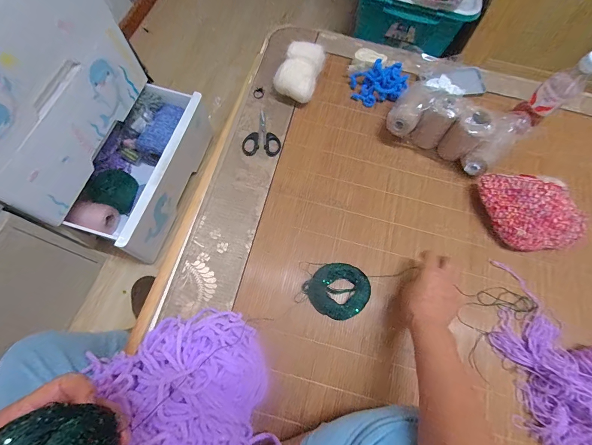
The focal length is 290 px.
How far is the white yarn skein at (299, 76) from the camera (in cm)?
63.2
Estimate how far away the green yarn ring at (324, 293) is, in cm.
50.7
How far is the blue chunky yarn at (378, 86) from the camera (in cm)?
65.7
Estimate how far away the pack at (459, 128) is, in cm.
56.8
